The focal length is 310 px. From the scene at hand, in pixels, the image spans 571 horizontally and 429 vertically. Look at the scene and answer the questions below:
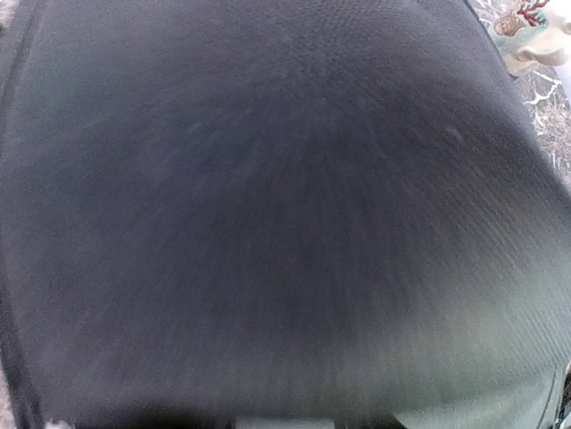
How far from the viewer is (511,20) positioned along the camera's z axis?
224mm

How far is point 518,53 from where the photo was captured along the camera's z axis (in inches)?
9.29
